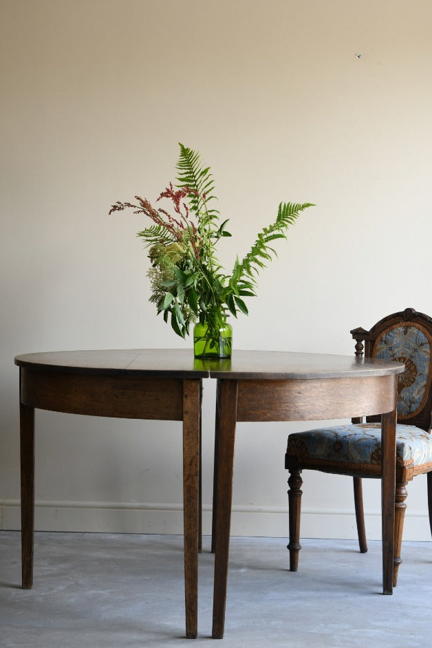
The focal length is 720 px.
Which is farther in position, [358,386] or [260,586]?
[260,586]

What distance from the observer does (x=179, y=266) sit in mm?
2206

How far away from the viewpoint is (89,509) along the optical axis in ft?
10.3

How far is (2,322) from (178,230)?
4.20 feet

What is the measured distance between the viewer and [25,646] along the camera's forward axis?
1880 mm

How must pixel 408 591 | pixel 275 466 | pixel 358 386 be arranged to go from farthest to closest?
1. pixel 275 466
2. pixel 408 591
3. pixel 358 386

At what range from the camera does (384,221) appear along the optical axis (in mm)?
3160

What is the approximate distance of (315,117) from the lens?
3.17m

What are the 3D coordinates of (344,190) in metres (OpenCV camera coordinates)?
(0.57, -0.59, 3.16)

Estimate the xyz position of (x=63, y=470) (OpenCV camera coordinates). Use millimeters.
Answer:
(-667, 643, 3166)

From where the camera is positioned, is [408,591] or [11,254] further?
[11,254]

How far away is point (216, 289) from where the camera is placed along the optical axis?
2.24 meters

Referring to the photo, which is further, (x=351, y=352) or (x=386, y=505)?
(x=351, y=352)

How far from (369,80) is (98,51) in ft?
3.95

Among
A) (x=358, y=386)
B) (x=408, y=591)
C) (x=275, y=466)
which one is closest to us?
(x=358, y=386)

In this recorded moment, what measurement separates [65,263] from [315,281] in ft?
3.63

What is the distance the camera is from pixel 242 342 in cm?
316

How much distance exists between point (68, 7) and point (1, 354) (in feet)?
5.14

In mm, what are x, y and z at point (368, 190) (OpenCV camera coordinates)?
(673, -591, 3165)

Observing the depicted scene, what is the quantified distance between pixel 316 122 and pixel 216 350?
138 centimetres

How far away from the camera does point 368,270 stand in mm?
3160

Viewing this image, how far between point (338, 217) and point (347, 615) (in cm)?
168

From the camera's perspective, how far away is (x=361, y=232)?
10.4ft
